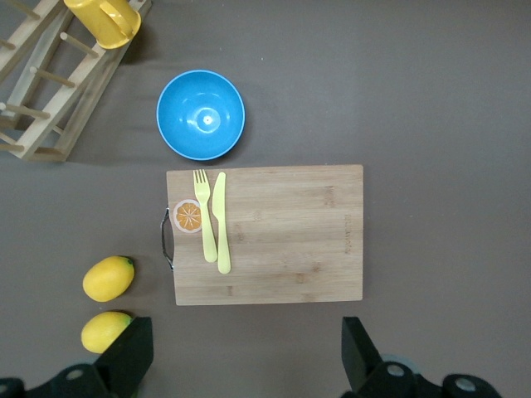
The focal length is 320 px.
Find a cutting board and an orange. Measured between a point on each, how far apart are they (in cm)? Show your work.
Cutting board: at (295, 217), depth ≈ 54.3 cm
Orange: at (187, 213), depth ≈ 53.8 cm
Gap in the image plane ≈ 18.2 cm
Depth gap = 54.3 - 53.8 = 0.5 cm
Distance = sqrt(gap in the image plane^2 + depth gap^2) = sqrt(18.2^2 + 0.5^2) = 18.2 cm
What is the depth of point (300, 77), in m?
0.530
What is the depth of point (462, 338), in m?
0.582
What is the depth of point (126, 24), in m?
0.429
